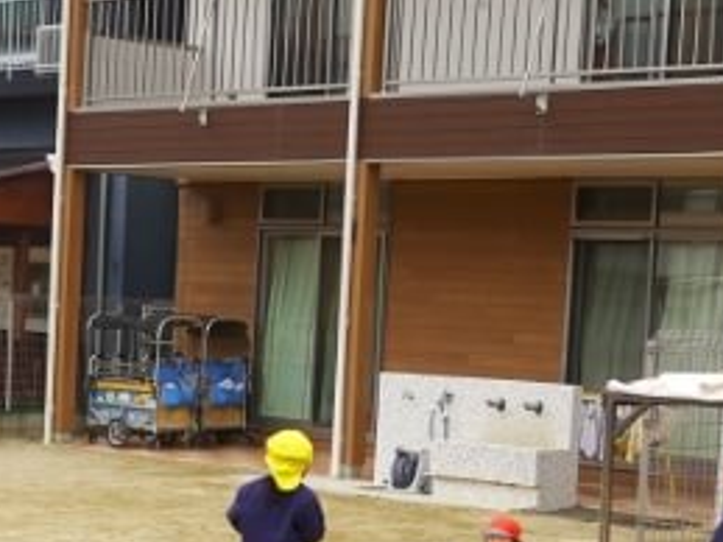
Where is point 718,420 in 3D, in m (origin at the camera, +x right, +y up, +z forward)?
(2.81, -1.17, 14.39)

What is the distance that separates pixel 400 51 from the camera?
63.1ft

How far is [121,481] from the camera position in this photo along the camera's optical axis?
1742cm

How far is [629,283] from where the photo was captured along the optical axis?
18.6 m

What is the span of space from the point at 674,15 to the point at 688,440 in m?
4.53

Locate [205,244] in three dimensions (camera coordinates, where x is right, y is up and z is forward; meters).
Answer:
(-1.92, 0.32, 22.55)

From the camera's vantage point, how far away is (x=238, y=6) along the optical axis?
22.3 metres

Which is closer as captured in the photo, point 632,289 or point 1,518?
point 1,518

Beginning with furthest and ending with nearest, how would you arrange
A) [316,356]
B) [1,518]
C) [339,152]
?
[316,356], [339,152], [1,518]

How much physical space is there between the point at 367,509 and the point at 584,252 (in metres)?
4.47

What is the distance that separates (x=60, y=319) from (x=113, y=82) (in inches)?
108

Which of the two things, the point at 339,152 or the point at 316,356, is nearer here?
the point at 339,152

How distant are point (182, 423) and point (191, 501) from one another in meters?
4.57

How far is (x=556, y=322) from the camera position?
62.4 ft

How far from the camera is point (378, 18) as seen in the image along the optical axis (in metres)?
18.0

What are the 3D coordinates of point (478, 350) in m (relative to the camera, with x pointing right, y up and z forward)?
(1.26, -0.86, 19.70)

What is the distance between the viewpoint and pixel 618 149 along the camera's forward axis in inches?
634

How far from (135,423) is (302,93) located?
424cm

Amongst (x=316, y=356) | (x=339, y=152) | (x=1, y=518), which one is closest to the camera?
(x=1, y=518)

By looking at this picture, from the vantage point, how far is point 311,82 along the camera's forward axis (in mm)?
21115

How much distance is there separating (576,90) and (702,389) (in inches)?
299

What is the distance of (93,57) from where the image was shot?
68.4 feet
